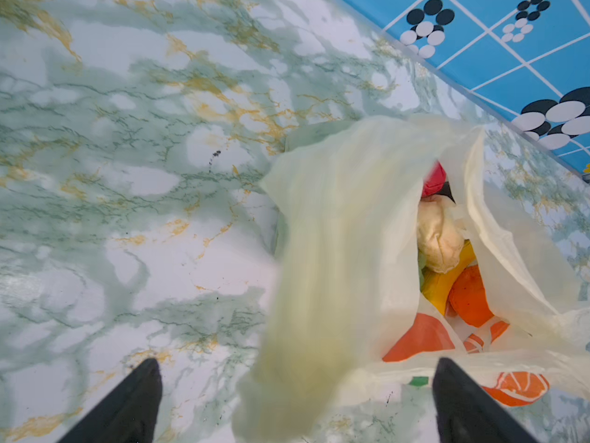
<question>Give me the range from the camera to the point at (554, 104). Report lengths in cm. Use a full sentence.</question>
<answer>The point at (554, 104) appears at a camera distance of 55.9 centimetres.</answer>
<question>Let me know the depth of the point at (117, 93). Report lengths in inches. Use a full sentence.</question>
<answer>The point at (117, 93) appears at a camera distance of 9.8 inches.</answer>
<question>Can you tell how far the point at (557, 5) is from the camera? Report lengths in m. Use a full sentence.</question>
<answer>Along the camera's viewing axis, the point at (557, 5) is 0.404 metres out.</answer>
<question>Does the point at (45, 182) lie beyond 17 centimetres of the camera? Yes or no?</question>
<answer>Yes.</answer>
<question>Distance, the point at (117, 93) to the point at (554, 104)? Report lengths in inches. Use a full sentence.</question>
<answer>The Euclidean distance from the point at (117, 93) to the point at (554, 104) measures 27.4 inches.</answer>
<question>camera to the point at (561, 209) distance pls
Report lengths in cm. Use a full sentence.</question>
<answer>Looking through the camera, the point at (561, 209) is about 61.2 centimetres away.</answer>
